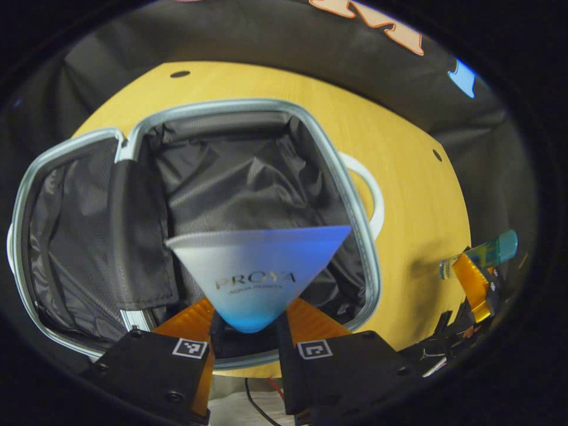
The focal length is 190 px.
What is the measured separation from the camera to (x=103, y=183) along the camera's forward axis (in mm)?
131

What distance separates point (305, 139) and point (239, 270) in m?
0.216

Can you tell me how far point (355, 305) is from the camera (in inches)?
6.60

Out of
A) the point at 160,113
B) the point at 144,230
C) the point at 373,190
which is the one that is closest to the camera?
the point at 144,230

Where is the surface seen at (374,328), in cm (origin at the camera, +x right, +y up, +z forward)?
(15.2, -20.1, 22.0)

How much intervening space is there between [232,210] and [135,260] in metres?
0.123

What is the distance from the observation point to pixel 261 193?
0.743 feet

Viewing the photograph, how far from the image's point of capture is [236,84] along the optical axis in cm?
32.1

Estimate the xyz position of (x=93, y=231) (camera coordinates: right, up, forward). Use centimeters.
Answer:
(-18.4, -2.0, 11.4)

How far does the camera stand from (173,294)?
0.430 ft

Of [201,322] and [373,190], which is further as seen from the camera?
[373,190]

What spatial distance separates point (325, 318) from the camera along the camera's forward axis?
9.4 cm

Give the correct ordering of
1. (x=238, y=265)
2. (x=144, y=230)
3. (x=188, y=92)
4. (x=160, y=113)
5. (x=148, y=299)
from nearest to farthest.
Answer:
(x=238, y=265), (x=148, y=299), (x=144, y=230), (x=160, y=113), (x=188, y=92)

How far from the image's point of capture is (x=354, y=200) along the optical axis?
0.598 ft

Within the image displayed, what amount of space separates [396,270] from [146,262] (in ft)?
1.118

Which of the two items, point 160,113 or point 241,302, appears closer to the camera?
point 241,302

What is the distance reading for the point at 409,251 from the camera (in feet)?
0.936

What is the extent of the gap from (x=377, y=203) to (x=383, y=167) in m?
0.174

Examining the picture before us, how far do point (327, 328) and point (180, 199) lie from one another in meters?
0.199

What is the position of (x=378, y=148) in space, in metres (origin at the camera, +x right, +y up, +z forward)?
(0.212, 0.157, 0.358)

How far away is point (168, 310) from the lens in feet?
0.423

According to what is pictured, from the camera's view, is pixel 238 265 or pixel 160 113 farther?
pixel 160 113

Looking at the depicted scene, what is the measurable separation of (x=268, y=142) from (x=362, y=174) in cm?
14.1
